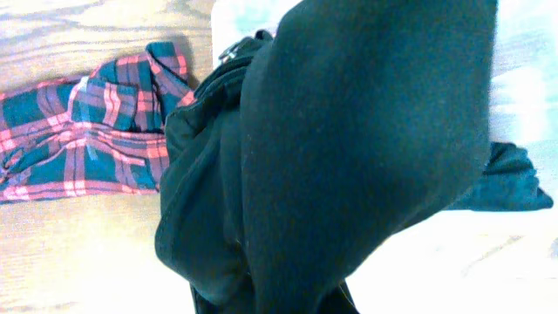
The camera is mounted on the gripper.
Estimate the distance between the camera and the spot at pixel (x=57, y=94). -> about 40.4 centimetres
What's the depth to the plaid shirt at pixel (x=87, y=131)? -> about 39.8 centimetres
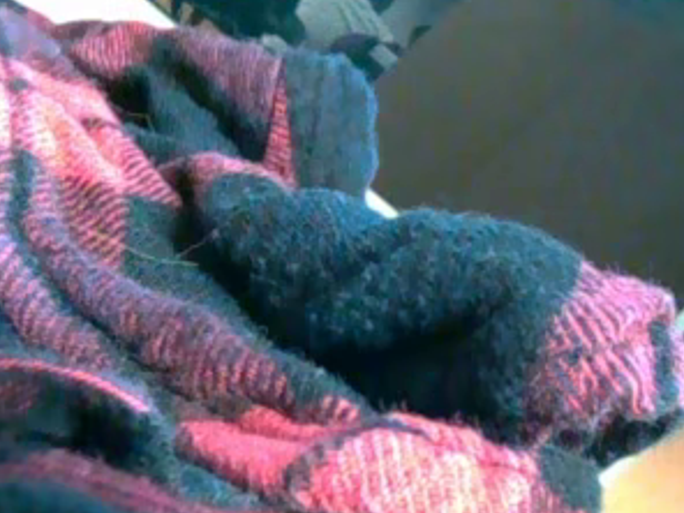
Estimate the distance between the camera and the spot at pixel (x=296, y=253). -> about 8.2 centimetres
What's the depth to the spot at pixel (x=585, y=109)? -> about 85.8 centimetres
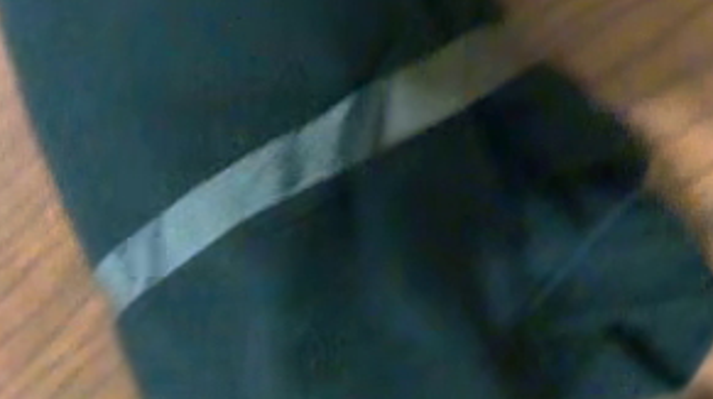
Estimate the distance between the camera and the spot at pixel (x=530, y=365). -> about 18.0 centimetres
What's the depth to the spot at pixel (x=584, y=326)? -> about 18.4 centimetres
